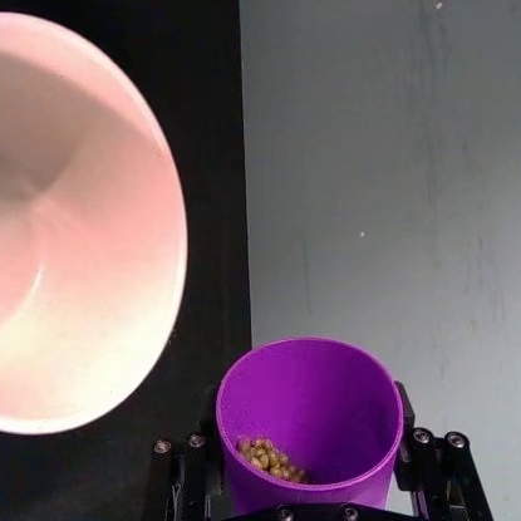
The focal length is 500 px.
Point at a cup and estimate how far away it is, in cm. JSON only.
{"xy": [29, 232], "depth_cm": 22.7}
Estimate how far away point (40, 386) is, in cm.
17.2
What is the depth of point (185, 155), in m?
0.38
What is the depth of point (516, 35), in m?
0.66
